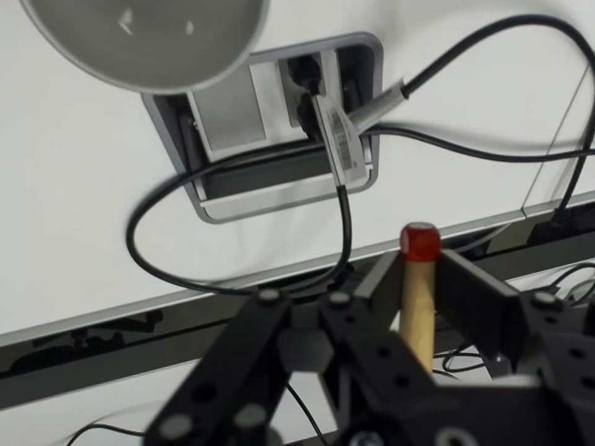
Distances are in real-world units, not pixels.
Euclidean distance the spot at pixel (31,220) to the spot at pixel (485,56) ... 37.3 centimeters
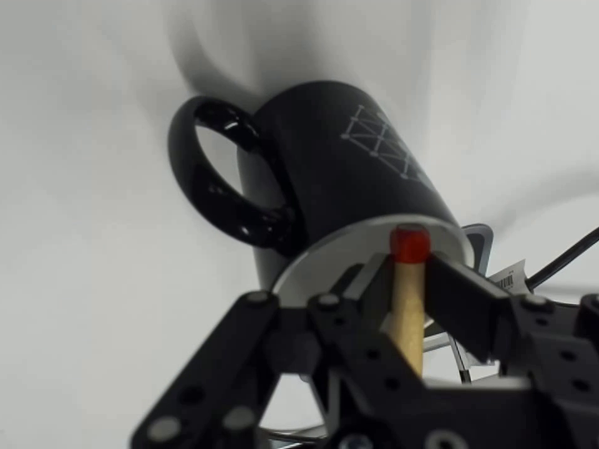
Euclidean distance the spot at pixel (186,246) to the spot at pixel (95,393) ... 17.6 centimeters
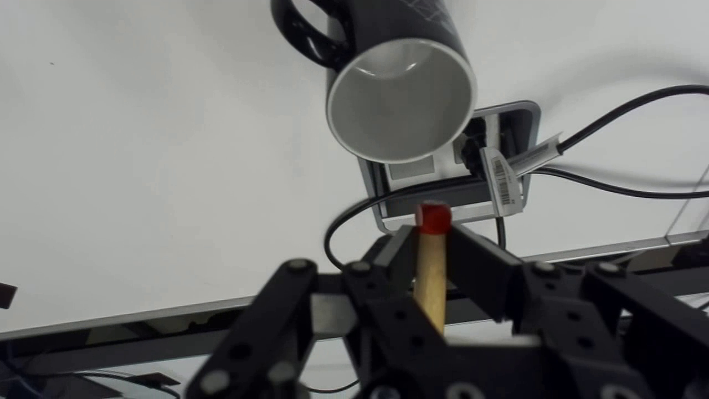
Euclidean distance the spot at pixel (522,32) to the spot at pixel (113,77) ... 30.9 centimeters
